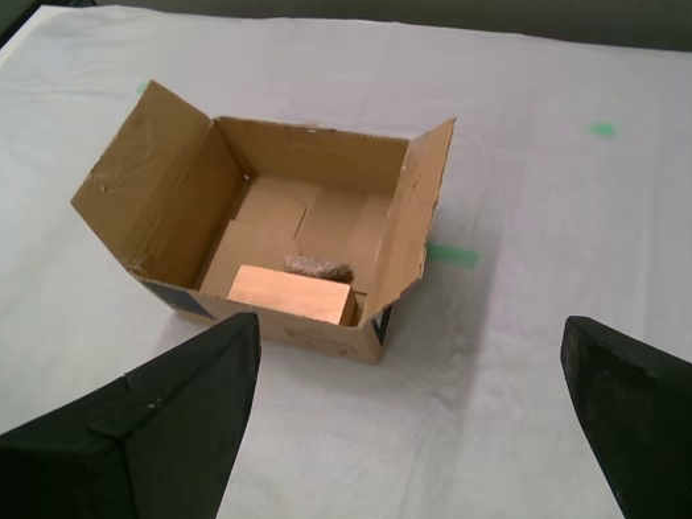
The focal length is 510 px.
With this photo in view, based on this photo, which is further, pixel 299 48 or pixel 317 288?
pixel 299 48

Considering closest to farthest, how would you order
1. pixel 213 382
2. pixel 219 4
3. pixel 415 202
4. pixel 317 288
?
1. pixel 213 382
2. pixel 415 202
3. pixel 317 288
4. pixel 219 4

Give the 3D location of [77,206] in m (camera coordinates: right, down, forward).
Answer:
(-0.231, -0.046, 0.446)

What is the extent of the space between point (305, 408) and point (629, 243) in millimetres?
368

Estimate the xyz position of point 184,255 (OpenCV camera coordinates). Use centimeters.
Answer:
(-17.7, -0.5, 56.8)

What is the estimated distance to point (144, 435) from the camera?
0.208 ft

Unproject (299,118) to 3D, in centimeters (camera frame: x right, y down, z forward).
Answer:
(-6.4, -19.3, 69.5)

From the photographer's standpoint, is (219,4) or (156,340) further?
(219,4)

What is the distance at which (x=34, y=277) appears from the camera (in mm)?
642

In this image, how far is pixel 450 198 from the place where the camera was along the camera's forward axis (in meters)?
0.583

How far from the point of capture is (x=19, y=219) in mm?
699

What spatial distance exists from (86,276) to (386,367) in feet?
1.258

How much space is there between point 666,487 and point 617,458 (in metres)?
0.012

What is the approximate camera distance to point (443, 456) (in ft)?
1.489

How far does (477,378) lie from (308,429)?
0.166m

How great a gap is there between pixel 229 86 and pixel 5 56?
1.460ft

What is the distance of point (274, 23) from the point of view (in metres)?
0.817

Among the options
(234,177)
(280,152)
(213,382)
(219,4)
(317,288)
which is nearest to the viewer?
(213,382)

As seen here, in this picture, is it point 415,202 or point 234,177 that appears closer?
point 415,202

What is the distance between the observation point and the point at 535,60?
0.667 m

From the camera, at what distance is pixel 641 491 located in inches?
3.10

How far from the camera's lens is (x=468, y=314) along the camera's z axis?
1.679ft

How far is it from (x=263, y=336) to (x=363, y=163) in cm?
21.2
